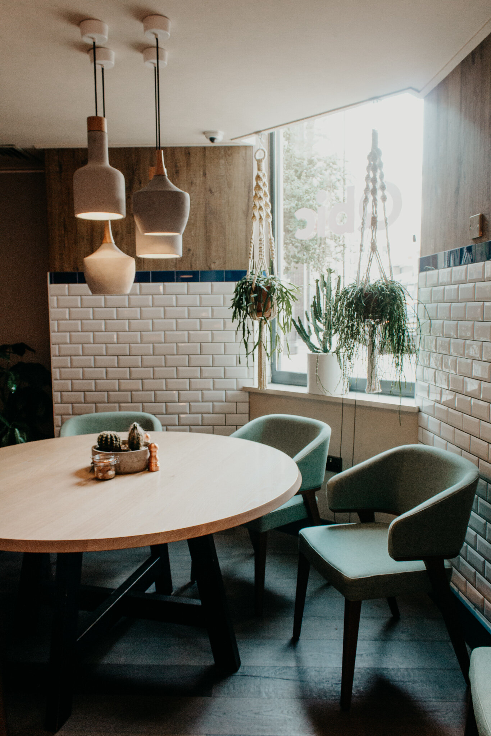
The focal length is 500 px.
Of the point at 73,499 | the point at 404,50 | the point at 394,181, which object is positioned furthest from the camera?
the point at 394,181

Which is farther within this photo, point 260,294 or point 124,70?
point 260,294

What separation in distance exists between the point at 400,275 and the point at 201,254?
1.31 metres

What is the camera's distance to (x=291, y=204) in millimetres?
3445

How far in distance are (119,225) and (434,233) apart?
6.67 feet

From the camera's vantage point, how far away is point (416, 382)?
9.01 ft

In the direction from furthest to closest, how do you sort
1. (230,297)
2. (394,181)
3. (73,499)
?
(230,297) → (394,181) → (73,499)

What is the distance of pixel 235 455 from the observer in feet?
7.20

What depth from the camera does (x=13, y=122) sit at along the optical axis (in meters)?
2.96

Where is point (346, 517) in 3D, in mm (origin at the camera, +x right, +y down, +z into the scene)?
(616, 910, 3055)

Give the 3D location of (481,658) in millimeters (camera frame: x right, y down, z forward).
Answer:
(622, 767, 1325)

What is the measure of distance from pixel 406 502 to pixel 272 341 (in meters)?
1.59

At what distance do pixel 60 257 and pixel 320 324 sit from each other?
1854mm

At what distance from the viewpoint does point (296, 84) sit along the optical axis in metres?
2.49

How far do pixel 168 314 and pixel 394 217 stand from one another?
158 cm

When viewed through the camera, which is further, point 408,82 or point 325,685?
point 408,82

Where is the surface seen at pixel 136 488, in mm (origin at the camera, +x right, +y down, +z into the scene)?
(-380, 423, 1757)

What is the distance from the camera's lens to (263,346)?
3191 mm

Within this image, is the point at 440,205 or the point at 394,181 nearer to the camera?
the point at 440,205

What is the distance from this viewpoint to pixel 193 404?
3494mm

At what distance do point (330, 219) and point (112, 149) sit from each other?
1545 millimetres

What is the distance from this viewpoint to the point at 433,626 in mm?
2221

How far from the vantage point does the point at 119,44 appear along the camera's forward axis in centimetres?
211
